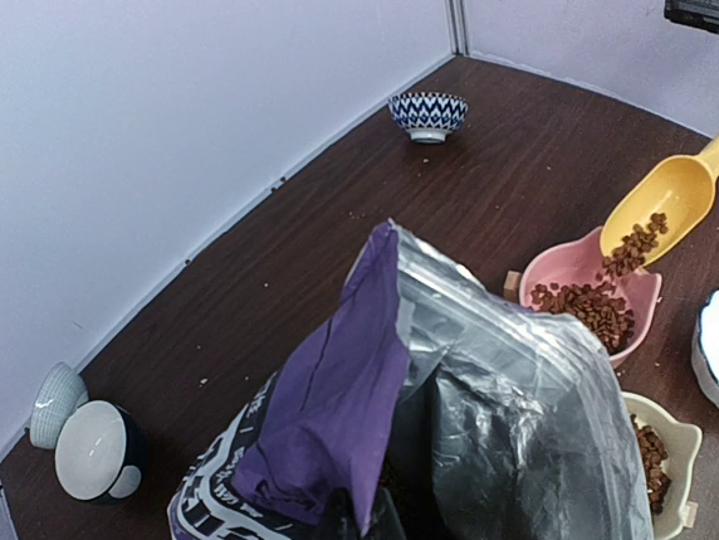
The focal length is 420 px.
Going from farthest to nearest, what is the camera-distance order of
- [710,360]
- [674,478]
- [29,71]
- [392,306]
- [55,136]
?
1. [55,136]
2. [29,71]
3. [710,360]
4. [674,478]
5. [392,306]

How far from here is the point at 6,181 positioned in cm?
36.2

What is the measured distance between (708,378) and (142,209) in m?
0.669

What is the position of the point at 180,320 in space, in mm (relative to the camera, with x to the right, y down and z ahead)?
(-230, 63, 507)

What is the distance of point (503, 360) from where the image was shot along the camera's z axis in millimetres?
151

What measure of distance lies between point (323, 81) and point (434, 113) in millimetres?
207

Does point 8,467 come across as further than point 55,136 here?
Yes

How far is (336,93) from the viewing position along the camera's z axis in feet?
2.172

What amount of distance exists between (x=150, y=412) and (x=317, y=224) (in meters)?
0.316

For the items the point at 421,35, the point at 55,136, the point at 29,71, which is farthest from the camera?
the point at 421,35

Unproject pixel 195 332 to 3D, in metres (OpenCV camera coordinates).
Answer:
(-0.201, 0.076, 0.488)

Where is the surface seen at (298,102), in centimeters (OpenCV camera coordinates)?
(-9.3, -25.9, 61.8)

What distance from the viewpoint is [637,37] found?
0.532 metres

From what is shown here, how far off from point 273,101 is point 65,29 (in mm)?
316

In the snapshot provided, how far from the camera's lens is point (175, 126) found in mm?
497

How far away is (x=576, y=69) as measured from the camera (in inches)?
26.34

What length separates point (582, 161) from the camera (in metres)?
0.519

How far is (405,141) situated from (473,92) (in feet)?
0.587

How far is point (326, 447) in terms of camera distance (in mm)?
94

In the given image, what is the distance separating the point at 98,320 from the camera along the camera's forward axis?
524 millimetres

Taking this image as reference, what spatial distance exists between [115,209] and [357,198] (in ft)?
1.067

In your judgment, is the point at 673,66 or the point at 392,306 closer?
the point at 392,306

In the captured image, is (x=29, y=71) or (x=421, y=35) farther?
(x=421, y=35)
